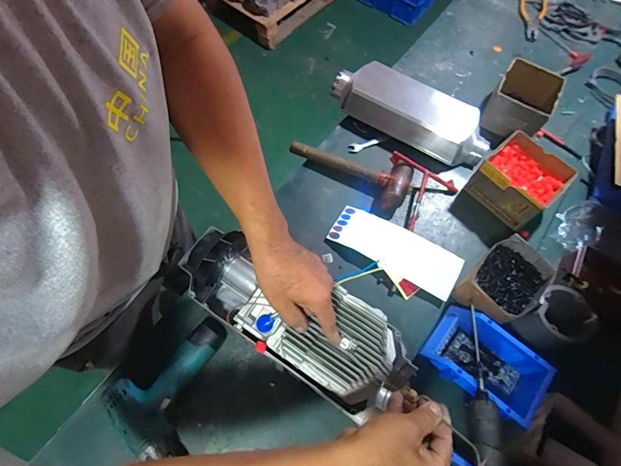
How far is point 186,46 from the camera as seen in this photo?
1.103 feet

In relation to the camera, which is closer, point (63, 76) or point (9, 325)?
point (63, 76)

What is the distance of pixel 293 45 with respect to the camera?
2016 mm

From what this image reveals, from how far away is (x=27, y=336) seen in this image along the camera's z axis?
9.22 inches

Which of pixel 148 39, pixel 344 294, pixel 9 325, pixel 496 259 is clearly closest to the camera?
pixel 9 325

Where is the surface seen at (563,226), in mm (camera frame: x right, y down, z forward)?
(556, -15, 802)

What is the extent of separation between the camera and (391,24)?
7.003ft

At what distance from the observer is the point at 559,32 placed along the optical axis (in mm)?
1087

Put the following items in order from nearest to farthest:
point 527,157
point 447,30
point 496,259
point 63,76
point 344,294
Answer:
1. point 63,76
2. point 344,294
3. point 496,259
4. point 527,157
5. point 447,30

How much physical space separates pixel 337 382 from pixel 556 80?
0.866 meters

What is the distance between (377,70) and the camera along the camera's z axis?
862mm

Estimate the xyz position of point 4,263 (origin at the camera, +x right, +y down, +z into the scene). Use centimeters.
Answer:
(-17.1, 1.7, 20.4)

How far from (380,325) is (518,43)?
39.65 inches

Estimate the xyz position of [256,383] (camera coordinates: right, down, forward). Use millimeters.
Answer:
(-93, 260, 628)

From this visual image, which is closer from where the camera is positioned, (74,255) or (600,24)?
(74,255)

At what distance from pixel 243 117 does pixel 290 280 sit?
0.610ft

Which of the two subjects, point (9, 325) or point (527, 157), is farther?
point (527, 157)

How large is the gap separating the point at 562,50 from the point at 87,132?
4.241ft

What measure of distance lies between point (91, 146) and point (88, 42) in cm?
6.6

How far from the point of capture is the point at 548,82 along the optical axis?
2.804ft

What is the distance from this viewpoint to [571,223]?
0.798m

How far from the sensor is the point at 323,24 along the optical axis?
2097mm

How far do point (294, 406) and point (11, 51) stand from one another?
0.590 meters
